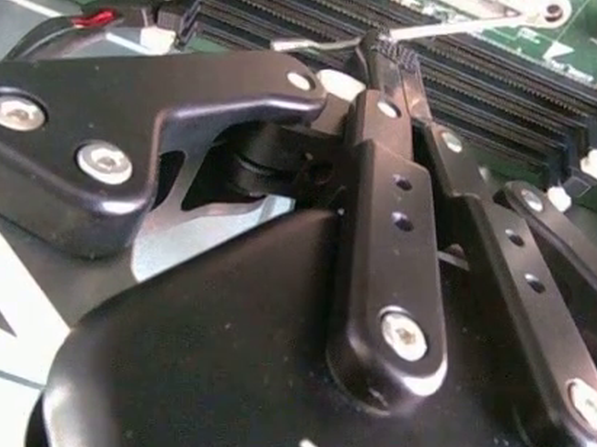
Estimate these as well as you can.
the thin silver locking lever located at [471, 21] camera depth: 7 inches
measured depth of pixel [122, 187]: 3 inches
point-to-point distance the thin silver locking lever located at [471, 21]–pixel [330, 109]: 3 inches
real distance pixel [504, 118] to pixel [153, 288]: 6 inches
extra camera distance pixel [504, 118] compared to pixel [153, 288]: 5 inches
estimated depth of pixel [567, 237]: 4 inches
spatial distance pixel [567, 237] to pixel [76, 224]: 3 inches
